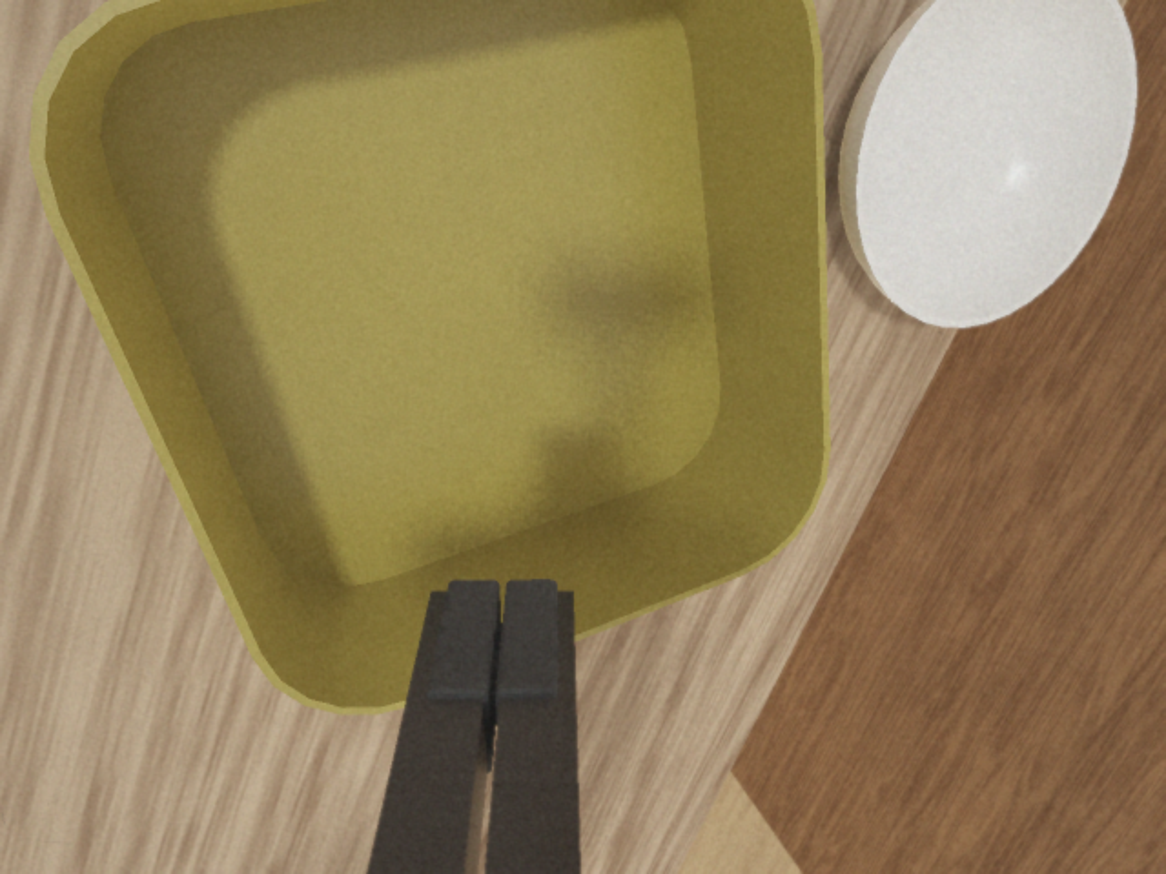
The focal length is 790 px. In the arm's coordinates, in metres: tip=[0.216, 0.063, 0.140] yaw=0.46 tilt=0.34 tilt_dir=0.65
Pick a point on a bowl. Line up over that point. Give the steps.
Bowl: pixel (986, 152)
Going straight down, the gripper lands at: (372, 341)
Gap right in the image ≈ 0.290 m
Gap up in the image ≈ 0.068 m
Image right, in the arm's axes = (cos(yaw), sin(yaw)) = (cos(0.46), sin(0.46)) = (0.896, 0.444)
Image up, in the arm's axes = (-sin(yaw), cos(yaw)) = (-0.444, 0.896)
Move = gap right · image right + gap up · image up = 0.290 · (0.896, 0.444) + 0.068 · (-0.444, 0.896) = (0.230, 0.190) m
New position = tip + move = (0.216, 0.063) + (0.230, 0.190) = (0.446, 0.253) m
Length of the move = √(0.230² + 0.190²) = 0.298 m
Already lined up (within 0.02 m)? 0.298 ≥ 0.02, so no
